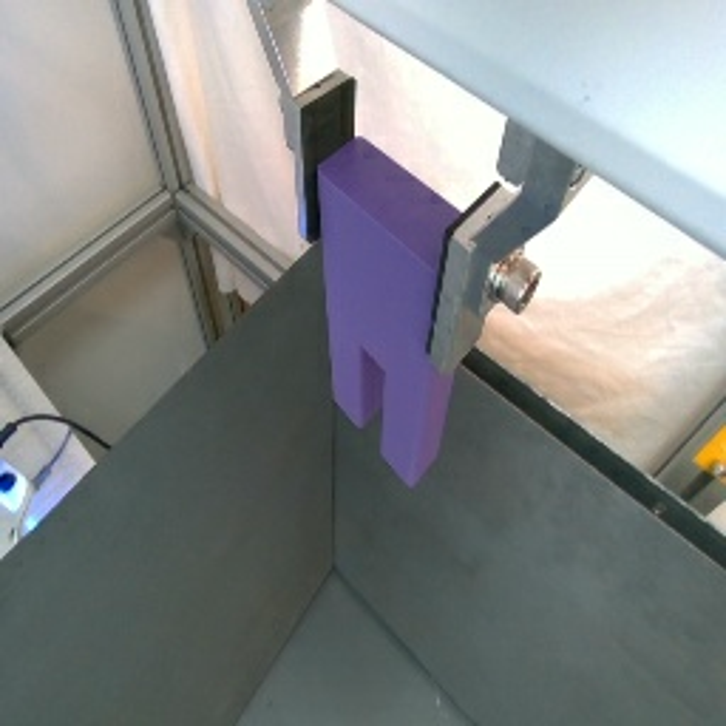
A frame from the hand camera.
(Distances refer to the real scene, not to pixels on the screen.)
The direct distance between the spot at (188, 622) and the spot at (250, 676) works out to 75 mm.
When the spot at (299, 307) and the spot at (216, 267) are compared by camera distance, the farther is the spot at (216, 267).
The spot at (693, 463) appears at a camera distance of 425 mm.
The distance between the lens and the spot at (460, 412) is 394 mm.
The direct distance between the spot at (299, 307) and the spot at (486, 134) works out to 212 mm.
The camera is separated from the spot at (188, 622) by 361 mm.
